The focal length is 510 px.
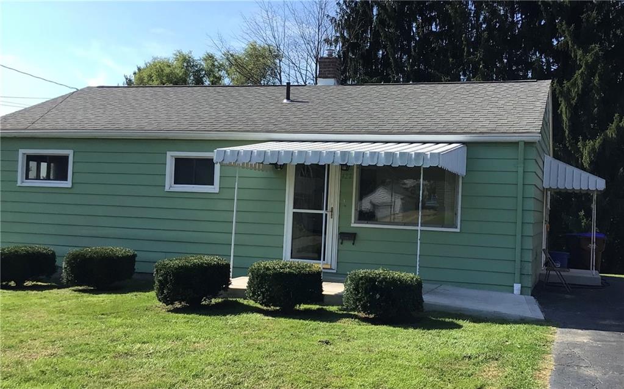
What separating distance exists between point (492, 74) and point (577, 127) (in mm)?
4085

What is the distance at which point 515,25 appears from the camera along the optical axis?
20.3 m

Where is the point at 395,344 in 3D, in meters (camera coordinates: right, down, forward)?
(0.84, 1.51, 5.12)

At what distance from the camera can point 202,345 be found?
5008 mm

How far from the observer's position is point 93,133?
10008 millimetres

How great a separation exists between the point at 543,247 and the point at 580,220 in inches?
223

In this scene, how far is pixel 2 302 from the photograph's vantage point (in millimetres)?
7250

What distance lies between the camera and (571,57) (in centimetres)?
1805

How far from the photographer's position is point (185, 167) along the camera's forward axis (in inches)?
386

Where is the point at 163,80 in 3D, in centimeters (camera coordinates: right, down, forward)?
(-997, -770, 3406)

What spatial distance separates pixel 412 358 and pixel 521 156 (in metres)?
4.67

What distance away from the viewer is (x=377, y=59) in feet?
78.2

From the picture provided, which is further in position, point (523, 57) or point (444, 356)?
point (523, 57)

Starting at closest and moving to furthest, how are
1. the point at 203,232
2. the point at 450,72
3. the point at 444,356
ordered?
the point at 444,356 → the point at 203,232 → the point at 450,72

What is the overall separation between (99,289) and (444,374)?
6.20m

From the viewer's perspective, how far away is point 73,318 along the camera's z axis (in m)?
6.17

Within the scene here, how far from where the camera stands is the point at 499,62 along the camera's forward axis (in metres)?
20.2

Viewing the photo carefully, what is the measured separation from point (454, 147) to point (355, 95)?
3893 mm

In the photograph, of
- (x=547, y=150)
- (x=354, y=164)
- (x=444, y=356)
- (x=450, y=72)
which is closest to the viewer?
(x=444, y=356)

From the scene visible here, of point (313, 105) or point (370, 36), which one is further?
point (370, 36)

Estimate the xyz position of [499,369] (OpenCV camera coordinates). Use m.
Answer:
(1.64, 1.53, 4.42)

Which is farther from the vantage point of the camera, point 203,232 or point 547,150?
point 547,150

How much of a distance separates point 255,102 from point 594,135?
1214cm
